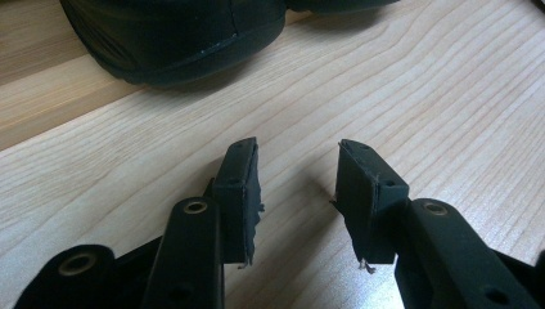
- Would you say the point at (420,146) sits under 3 inches away from the camera?
A) Yes B) No
- B
- Tell me whether the point at (456,184) is closer to the camera than the point at (172,272).
A) No B) Yes
- A
- What distance is the point at (409,250) from the camera at?
A) 8.0 inches B) 4.7 inches C) 2.7 inches
- C
- the point at (151,108) further than 2.7 inches from cam
A) Yes B) No
- A
